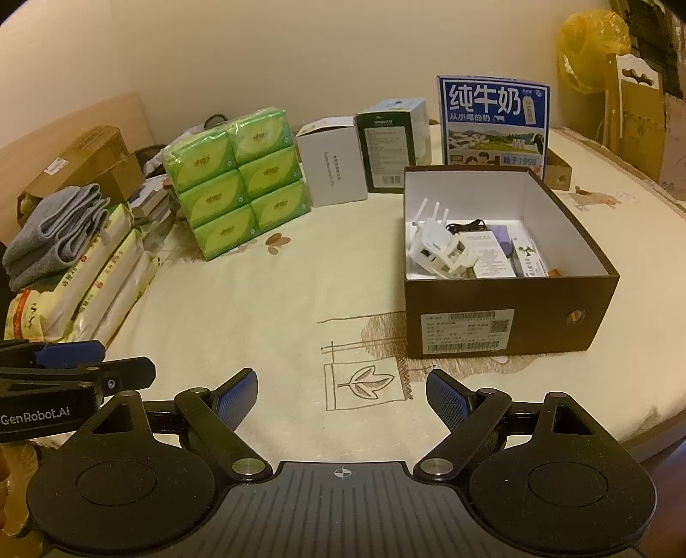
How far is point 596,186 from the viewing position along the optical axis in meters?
0.65

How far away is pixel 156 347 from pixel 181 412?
0.47 metres

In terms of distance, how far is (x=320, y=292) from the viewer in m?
0.50

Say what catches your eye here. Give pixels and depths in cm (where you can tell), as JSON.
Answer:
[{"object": "white box", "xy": [332, 168], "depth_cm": 67.8}, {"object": "black cable", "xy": [468, 227]}, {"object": "blue milk carton", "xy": [492, 120], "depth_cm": 50.3}, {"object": "printed leaf square", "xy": [365, 384], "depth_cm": 35.6}, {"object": "dark green carton", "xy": [388, 150], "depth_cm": 66.6}, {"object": "small carton", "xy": [529, 257], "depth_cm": 42.5}]

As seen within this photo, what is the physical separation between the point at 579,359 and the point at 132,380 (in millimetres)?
448

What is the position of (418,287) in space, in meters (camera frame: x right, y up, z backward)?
(0.074, 0.010, -0.300)

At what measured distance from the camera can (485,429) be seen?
0.07 m

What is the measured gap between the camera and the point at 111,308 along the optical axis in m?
0.52

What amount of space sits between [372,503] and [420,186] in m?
0.59

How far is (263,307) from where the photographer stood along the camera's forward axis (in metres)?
0.50

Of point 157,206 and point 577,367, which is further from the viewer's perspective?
point 157,206

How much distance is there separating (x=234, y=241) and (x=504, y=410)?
0.66 m

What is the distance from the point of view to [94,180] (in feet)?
1.99

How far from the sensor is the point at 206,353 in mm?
437

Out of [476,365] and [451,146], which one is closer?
[476,365]

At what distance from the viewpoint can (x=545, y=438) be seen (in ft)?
0.20

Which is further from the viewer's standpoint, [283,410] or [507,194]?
[507,194]

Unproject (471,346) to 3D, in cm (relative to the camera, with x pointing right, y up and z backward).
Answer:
(14.8, -5.4, -34.1)
